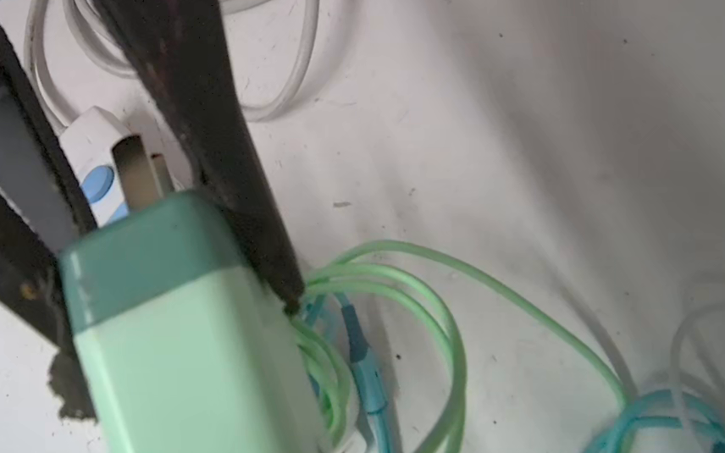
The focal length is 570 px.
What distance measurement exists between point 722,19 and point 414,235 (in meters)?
0.15

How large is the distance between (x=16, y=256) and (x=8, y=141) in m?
0.04

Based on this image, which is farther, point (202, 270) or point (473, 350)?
point (473, 350)

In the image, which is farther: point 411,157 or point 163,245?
point 411,157

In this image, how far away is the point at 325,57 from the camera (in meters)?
0.29

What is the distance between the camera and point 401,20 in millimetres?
284

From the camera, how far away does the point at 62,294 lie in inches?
3.17

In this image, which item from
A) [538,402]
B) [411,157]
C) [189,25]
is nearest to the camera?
[189,25]

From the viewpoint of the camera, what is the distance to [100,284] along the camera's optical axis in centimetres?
7.6

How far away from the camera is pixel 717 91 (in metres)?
0.26

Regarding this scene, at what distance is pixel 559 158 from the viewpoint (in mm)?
265

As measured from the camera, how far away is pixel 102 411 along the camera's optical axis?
0.247 ft

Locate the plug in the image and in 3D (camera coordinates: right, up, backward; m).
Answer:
(196, 394), at (-0.023, -0.021, -0.076)

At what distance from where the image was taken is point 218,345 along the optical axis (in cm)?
7.7

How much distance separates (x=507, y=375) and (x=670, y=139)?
0.11 meters

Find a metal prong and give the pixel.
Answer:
(143,169)

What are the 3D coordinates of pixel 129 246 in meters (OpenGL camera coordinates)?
(-0.034, -0.003, -0.078)

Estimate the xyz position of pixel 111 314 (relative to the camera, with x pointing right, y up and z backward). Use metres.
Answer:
(-0.035, -0.012, -0.076)

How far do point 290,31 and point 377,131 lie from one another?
6.9 centimetres
